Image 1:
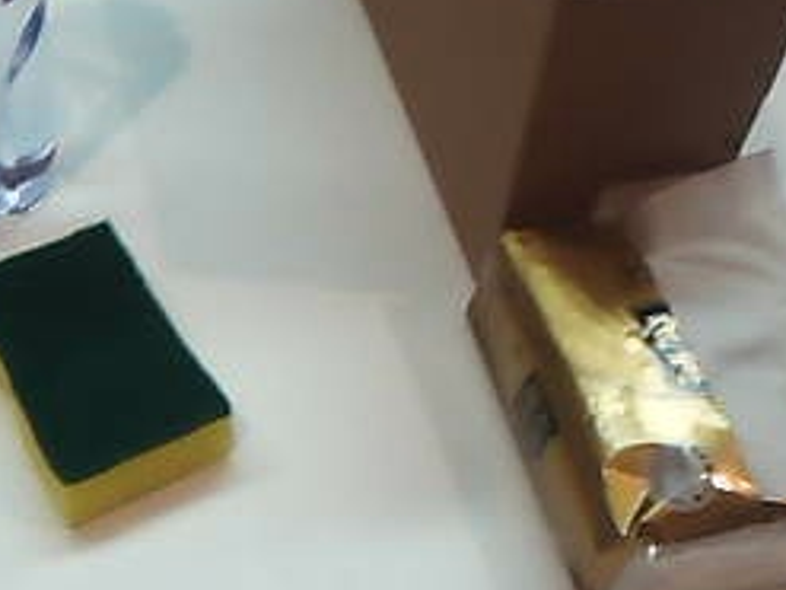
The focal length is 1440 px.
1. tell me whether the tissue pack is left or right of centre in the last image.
right
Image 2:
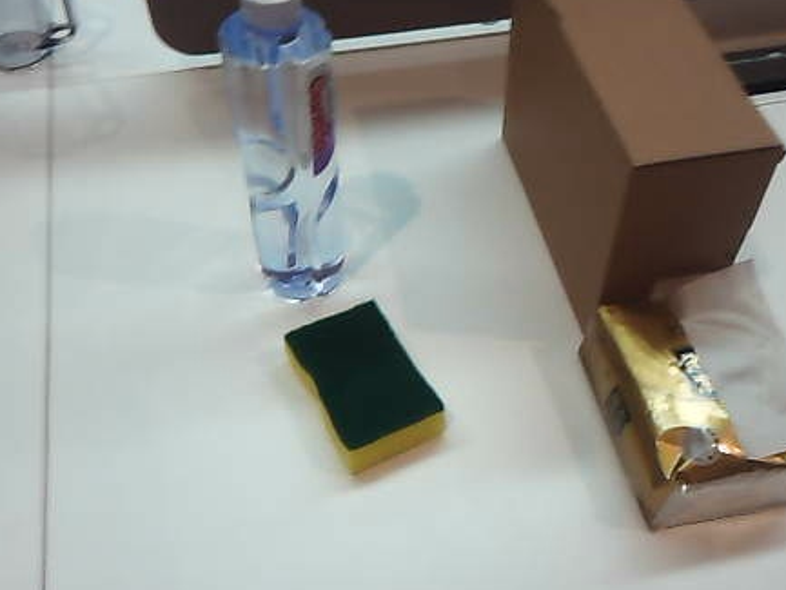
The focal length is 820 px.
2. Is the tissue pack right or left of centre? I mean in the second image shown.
right
